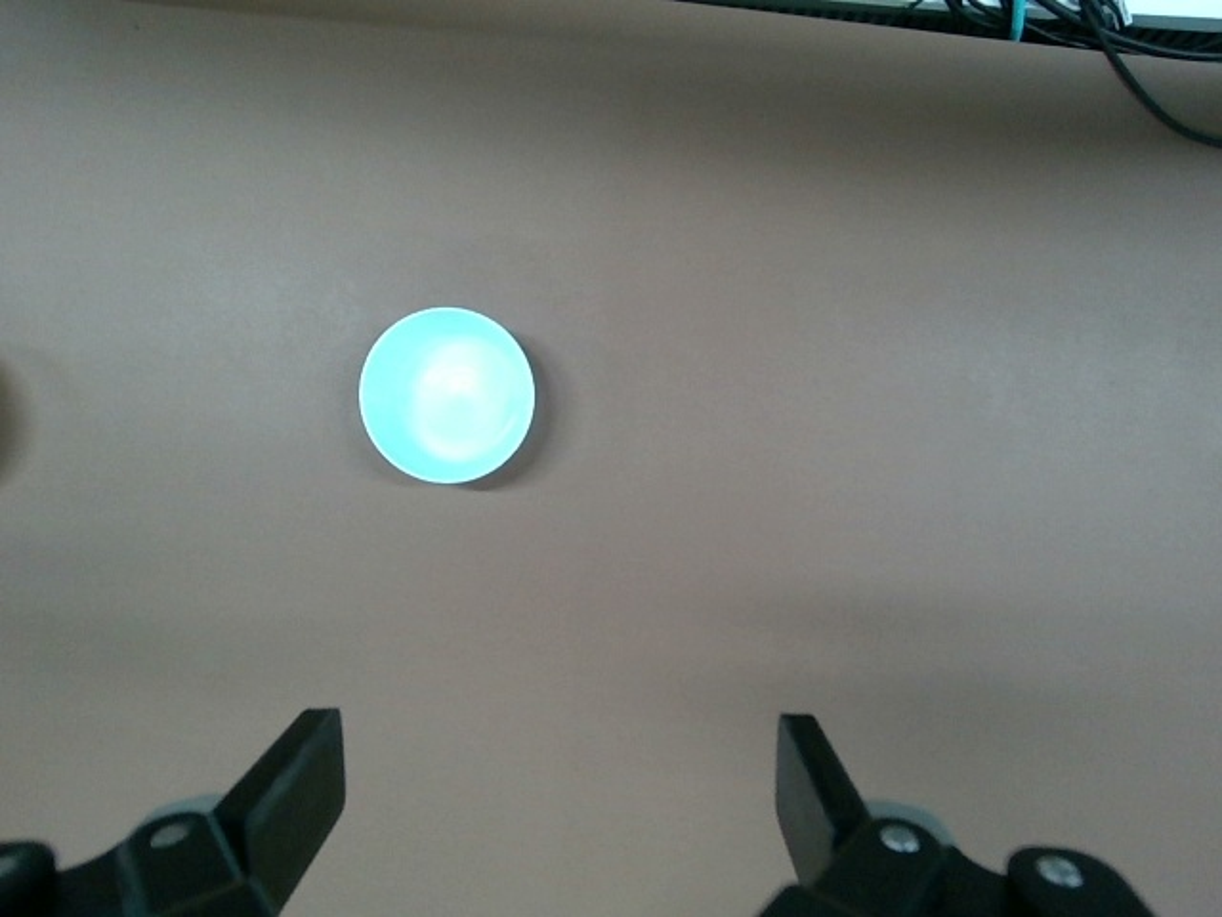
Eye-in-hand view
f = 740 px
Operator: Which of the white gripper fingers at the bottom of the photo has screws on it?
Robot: The gripper fingers are black, not white, and screws can be seen on both the left and right ones.
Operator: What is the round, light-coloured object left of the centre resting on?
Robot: It is resting on a plain greyish-brown surface.
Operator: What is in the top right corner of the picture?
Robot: There are some dark cables in the top right corner.
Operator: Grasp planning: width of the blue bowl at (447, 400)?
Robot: 4.9 inches
